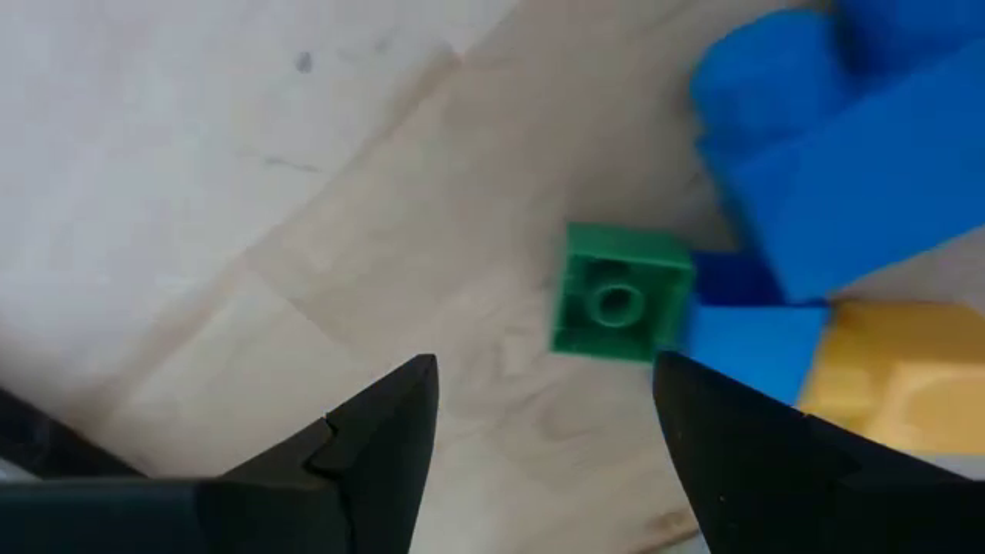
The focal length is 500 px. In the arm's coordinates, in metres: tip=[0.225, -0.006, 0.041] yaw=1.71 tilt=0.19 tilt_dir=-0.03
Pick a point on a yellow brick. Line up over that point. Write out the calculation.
Yellow brick: pixel (908, 391)
Going straight down, the gripper lands at: (536, 272)
Offset right in the image ≈ 0.091 m
Offset up in the image ≈ -0.013 m
Image right, in the arm's axes = (cos(yaw), sin(yaw)) = (cos(1.71), sin(1.71)) = (-0.139, 0.990)
Image up, in the arm's axes = (-sin(yaw), cos(yaw)) = (-0.990, -0.139)
Move = offset right × image right + offset up × image up = 0.091 × (-0.139, 0.990) + (-0.013) × (-0.990, -0.139) = (0.000, 0.092) m
Goal = tip + move = (0.225, -0.006) + (0.000, 0.092) = (0.225, 0.086) m
Distance to move = √(0.000² + 0.092²) = 0.092 m
Lined up before the move (within 0.02 m)? 0.092 ≥ 0.02, so no
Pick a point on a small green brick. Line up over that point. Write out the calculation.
Small green brick: pixel (619, 293)
Going straight down, the gripper lands at: (536, 272)
Offset right in the image ≈ 0.022 m
Offset up in the image ≈ 0.003 m
Image right, in the arm's axes = (cos(yaw), sin(yaw)) = (cos(1.71), sin(1.71)) = (-0.139, 0.990)
Image up, in the arm's axes = (-sin(yaw), cos(yaw)) = (-0.990, -0.139)
Move = offset right × image right + offset up × image up = 0.022 × (-0.139, 0.990) + 0.003 × (-0.990, -0.139) = (-0.006, 0.021) m
Goal = tip + move = (0.225, -0.006) + (-0.006, 0.021) = (0.219, 0.015) m
Distance to move = √((-0.006)² + 0.021²) = 0.022 m
Lined up before the move (within 0.02 m)? 0.022 ≥ 0.02, so no
